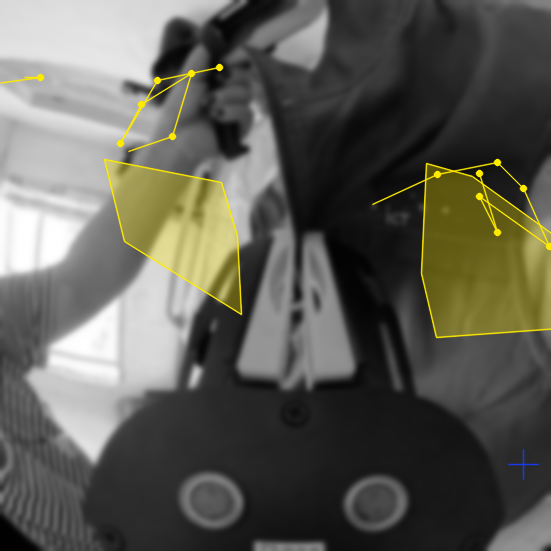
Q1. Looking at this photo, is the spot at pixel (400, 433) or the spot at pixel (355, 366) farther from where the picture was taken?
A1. the spot at pixel (355, 366)

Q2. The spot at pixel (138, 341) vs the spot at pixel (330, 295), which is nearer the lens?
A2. the spot at pixel (330, 295)

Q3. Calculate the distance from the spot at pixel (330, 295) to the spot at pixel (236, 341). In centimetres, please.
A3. 3.8 cm

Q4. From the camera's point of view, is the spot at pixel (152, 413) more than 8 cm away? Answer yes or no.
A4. no

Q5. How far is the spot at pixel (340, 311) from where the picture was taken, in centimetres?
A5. 7.9 cm

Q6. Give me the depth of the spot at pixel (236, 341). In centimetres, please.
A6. 7.2 cm

